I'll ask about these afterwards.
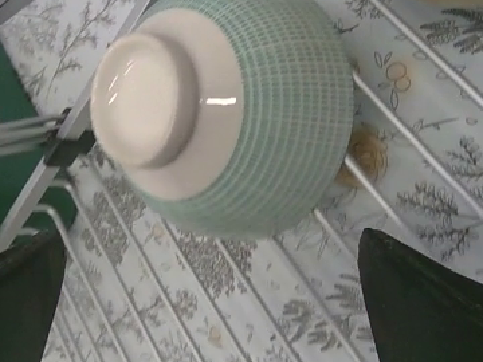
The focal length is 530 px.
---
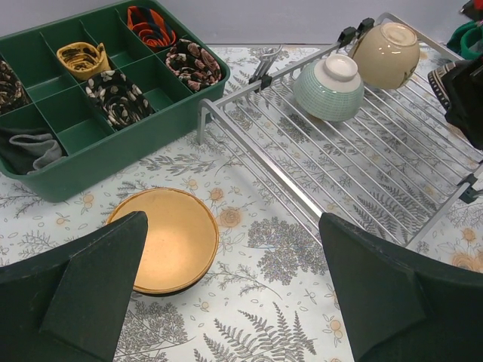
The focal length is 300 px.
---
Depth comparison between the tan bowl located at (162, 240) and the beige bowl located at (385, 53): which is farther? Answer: It's the beige bowl.
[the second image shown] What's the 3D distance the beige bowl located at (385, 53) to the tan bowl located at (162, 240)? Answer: Approximately 0.446 m.
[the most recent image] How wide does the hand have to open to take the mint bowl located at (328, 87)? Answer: Roughly 0.099 m.
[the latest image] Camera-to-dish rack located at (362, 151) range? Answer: Close to 0.484 m.
